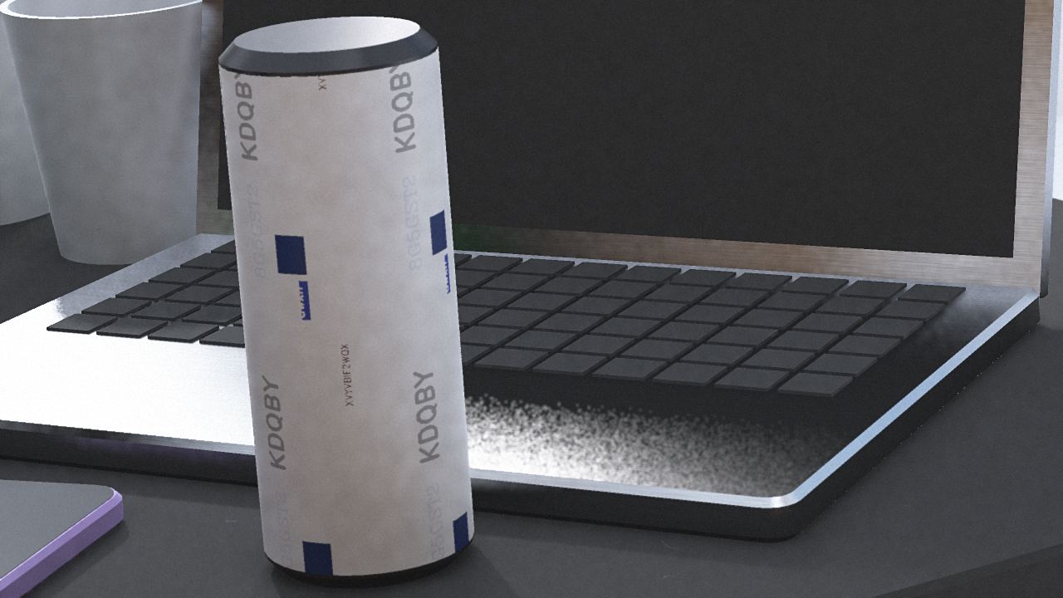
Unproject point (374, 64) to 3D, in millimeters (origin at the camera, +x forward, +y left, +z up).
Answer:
(709, 37, 55)

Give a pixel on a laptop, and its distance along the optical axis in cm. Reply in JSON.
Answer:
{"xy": [634, 255], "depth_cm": 98.2}

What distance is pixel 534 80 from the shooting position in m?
0.99

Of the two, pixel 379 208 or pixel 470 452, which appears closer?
pixel 379 208

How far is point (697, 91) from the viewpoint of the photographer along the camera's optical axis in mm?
969

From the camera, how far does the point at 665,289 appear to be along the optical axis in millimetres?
944

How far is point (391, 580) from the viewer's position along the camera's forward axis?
0.74 m

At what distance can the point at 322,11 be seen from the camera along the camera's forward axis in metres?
1.03

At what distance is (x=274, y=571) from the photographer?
0.76 metres

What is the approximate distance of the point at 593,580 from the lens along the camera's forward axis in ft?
2.43

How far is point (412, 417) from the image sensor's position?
733 millimetres

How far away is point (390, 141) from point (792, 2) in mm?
269

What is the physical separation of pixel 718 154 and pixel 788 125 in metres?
0.03

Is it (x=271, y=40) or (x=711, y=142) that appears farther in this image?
(x=711, y=142)

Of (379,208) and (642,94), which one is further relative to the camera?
(642,94)

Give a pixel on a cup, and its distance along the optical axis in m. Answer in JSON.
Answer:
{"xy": [112, 120], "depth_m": 1.050}

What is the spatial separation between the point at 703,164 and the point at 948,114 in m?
0.08

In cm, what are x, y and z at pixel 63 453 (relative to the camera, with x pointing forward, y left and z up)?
(85.0, 13.1, -4.3)

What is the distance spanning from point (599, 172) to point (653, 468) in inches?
8.74
